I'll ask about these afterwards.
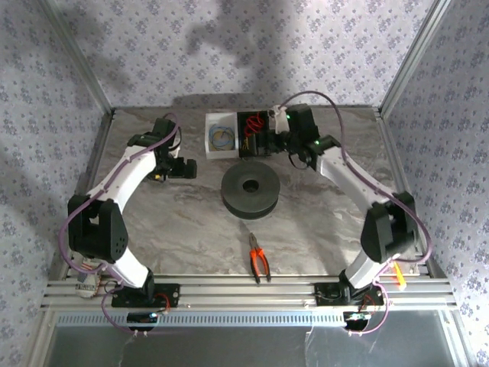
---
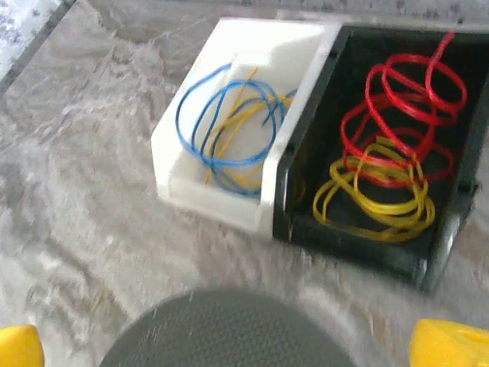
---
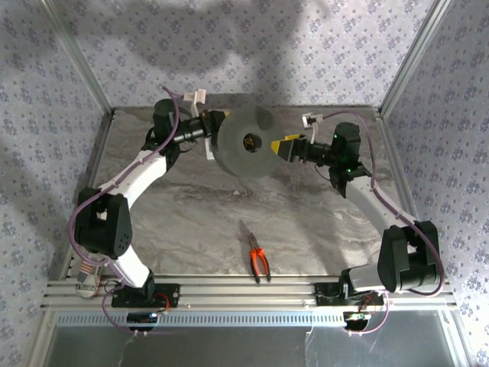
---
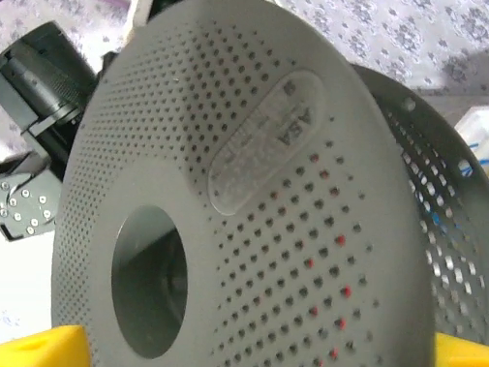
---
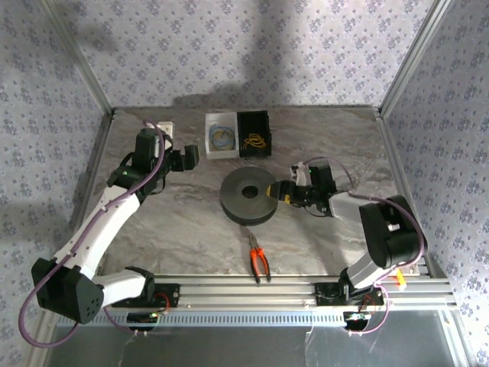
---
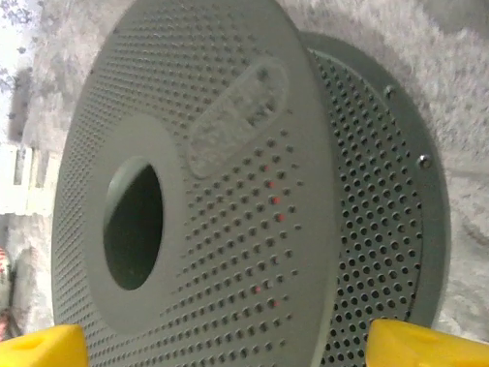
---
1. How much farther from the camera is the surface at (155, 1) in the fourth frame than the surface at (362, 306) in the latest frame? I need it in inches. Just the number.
4.0
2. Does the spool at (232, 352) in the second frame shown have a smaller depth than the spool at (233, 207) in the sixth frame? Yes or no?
no
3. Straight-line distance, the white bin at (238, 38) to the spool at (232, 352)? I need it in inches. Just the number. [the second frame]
11.3
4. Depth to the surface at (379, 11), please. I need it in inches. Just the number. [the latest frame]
6.1
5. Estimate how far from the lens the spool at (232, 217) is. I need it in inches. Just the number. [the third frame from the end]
3.8
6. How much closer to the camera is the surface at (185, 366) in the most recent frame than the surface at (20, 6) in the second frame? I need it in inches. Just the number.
20.7
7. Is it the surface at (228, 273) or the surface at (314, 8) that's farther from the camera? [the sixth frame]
surface at (314, 8)
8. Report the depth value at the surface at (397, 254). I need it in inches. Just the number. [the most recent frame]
5.3
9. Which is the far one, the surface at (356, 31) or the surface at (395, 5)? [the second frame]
surface at (395, 5)
